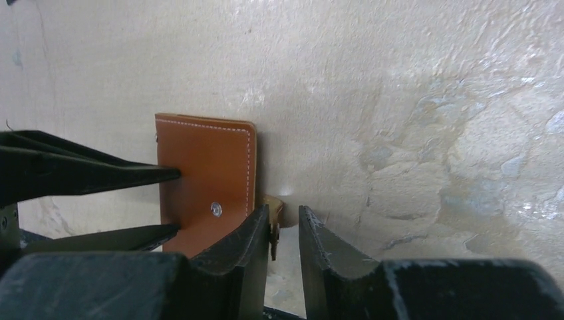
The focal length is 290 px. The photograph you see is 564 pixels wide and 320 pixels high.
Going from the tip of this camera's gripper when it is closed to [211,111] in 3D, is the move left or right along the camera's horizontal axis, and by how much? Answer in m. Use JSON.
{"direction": "left", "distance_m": 0.045}

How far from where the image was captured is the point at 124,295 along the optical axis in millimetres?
30

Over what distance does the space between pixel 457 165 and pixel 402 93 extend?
0.040 m

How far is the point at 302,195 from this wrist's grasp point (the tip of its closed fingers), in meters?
0.020

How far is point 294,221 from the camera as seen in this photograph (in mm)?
168

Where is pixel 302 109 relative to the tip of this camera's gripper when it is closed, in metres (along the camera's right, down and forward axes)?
(0.010, -0.055, 0.004)

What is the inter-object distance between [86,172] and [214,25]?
0.103 metres

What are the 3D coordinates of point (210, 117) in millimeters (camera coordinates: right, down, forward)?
(-48, -29, 180)

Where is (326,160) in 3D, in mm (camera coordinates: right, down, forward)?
(20, -2, 152)

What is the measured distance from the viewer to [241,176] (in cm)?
16.1

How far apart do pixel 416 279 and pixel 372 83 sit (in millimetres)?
117

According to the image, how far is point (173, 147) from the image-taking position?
7.13 inches

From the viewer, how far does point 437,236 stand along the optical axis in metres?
0.135

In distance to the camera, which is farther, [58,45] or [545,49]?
[58,45]

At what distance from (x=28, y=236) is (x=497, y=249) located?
441 millimetres

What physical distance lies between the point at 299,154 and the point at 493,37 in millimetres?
98

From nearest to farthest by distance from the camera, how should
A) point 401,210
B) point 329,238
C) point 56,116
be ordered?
1. point 329,238
2. point 401,210
3. point 56,116

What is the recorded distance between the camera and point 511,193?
4.69 inches

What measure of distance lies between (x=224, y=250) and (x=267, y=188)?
0.289 feet

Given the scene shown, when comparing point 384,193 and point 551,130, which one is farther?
point 384,193

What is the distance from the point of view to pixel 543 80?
0.108m

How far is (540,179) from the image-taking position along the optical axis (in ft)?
0.373

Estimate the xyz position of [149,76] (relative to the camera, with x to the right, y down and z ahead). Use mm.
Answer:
(-94, -60, 195)

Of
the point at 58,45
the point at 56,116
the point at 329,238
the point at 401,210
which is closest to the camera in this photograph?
the point at 329,238

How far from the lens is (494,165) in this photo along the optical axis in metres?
0.120

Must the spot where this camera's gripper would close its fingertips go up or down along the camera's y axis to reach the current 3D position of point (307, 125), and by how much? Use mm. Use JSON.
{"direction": "up", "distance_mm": 47}
